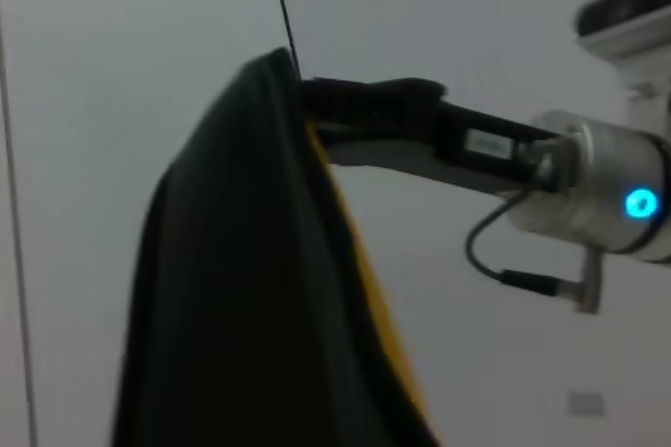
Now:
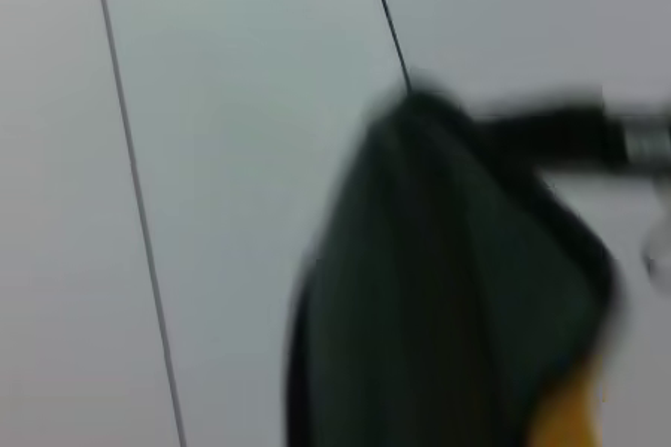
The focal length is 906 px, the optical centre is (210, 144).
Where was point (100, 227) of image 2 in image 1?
out of view
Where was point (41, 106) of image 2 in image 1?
out of view
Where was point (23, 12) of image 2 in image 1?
out of view
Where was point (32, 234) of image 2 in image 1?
out of view
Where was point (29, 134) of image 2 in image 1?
out of view
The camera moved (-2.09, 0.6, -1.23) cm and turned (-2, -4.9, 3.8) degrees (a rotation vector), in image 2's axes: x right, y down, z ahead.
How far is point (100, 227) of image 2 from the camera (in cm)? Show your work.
Match in image 1: out of view, so can't triangulate
Depth by eye ≈ 64.2 cm
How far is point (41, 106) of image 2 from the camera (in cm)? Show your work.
Match in image 1: out of view, so can't triangulate
Depth by eye ≈ 65.0 cm
